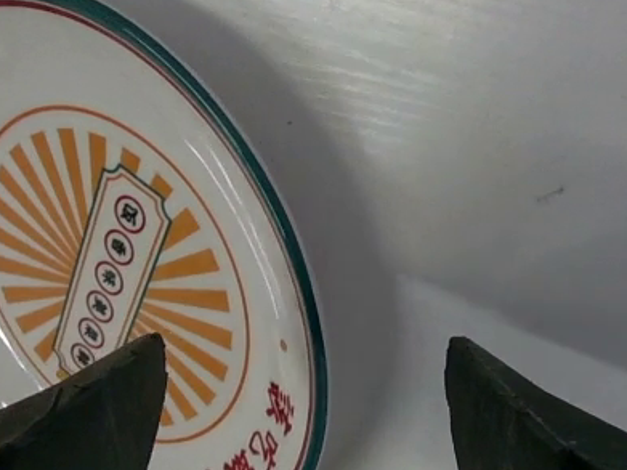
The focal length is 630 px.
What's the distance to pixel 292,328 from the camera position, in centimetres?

17.6

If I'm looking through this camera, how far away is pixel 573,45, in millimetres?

130

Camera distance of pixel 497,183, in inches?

5.7

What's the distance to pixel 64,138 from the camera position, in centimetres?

20.5

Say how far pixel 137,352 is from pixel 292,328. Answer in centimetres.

5.6

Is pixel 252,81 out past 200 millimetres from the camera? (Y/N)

N

